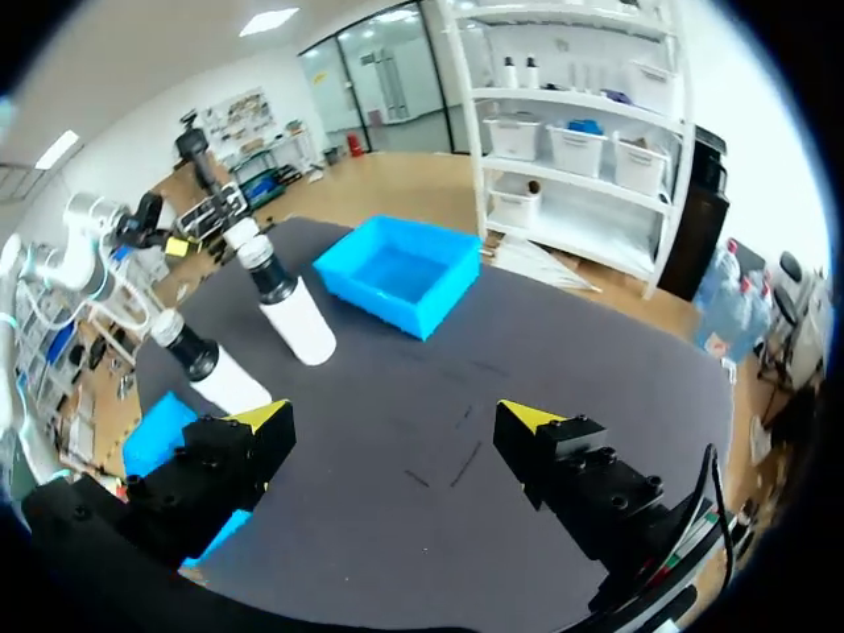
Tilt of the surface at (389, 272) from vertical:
88°
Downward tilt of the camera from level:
47°
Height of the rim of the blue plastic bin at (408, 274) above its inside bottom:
3 in
